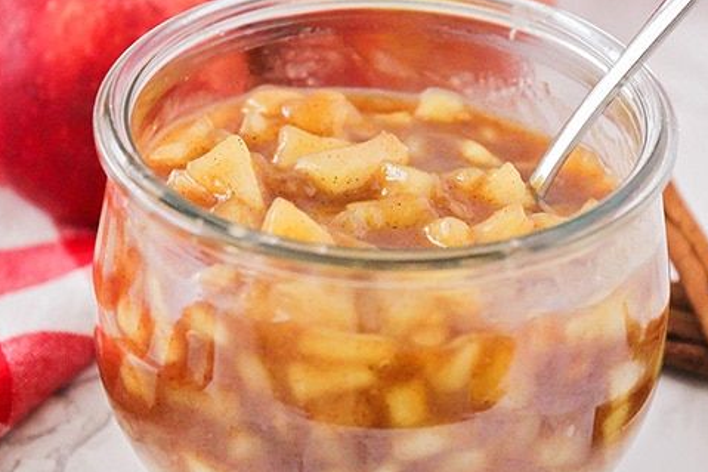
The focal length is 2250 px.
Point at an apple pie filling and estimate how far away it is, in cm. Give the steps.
Pixel: (370, 345)
Edge pixels: (99, 256), (640, 407)
Size in pixels = sqrt((640 - 99)^2 + (407 - 256)^2) = 562 px
True size ≈ 9.3 cm
Depth = focal length * true size / size in pixels = 2250 * 9.3 / 562 = 37.2 cm
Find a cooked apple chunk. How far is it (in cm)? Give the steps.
Pixel: (351, 163)
Edge pixels: (300, 173), (405, 147)
Size in pixels = sqrt((405 - 300)^2 + (173 - 147)^2) = 108 px
True size ≈ 1.9 cm
Depth = focal length * true size / size in pixels = 2250 * 1.9 / 108 = 39.6 cm
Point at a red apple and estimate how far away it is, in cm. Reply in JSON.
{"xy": [61, 65], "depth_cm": 48.3}
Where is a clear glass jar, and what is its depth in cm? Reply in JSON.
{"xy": [379, 309], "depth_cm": 35.5}
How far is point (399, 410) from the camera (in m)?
0.360
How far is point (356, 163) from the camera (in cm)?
39.8
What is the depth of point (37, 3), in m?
0.487
